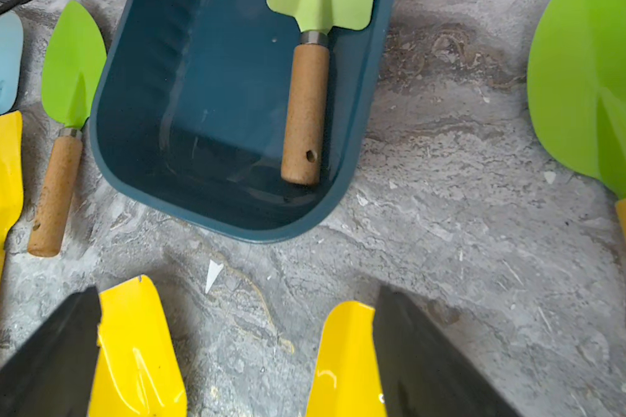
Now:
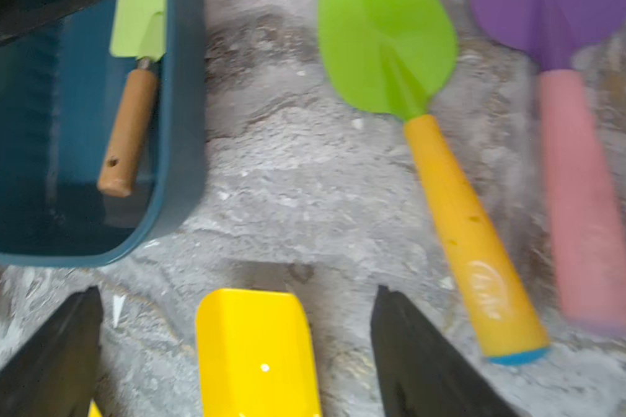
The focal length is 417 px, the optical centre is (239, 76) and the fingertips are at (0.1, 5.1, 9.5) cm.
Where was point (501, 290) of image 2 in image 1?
out of view
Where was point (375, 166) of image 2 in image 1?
[563, 231]
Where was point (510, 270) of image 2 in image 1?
out of view
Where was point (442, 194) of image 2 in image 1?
out of view
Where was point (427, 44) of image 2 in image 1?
out of view
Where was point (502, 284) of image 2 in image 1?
out of view
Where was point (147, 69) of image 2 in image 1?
[319, 44]
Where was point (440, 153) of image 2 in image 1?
out of view
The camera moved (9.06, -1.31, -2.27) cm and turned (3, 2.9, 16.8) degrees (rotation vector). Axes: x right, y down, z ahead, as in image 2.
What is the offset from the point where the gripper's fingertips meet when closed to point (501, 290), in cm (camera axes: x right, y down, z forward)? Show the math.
In image 1: out of view, so can't triangulate
Estimated depth: about 17.2 cm
Right of the camera: about 10.9 cm
Down from the camera: about 8.3 cm
Offset = (right, down, depth) - fingertips = (10.9, 8.3, 17.2) - (0.1, 5.1, 9.5) = (10.8, 3.2, 7.7) cm
Between the fingers? no
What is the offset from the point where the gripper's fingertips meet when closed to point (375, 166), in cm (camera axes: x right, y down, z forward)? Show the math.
In image 1: (563, 231)
Lens distortion: small
Corrected for the turn = (563, 231) rotated by (-3, -2.9, -16.8) degrees = (568, 154)
Shift in x = 568 - 375 = 193 px
Pixels from centre = 568 - 239 = 329 px
Depth = (focal length * move right - pixels from centre * move ahead) / shift = (417 * 9.06 - 329 * (-2.27)) / 193 = (3778.02 - (-746.83)) / 193 = 4524.85 / 193 = 23.4 cm
Right of the camera: about 7.7 cm
Down from the camera: about 4.8 cm
Offset = (right, down, depth) - fingertips = (7.7, 4.8, 23.4) - (0.1, 5.1, 9.5) = (7.6, -0.3, 13.9) cm
Between the fingers? no
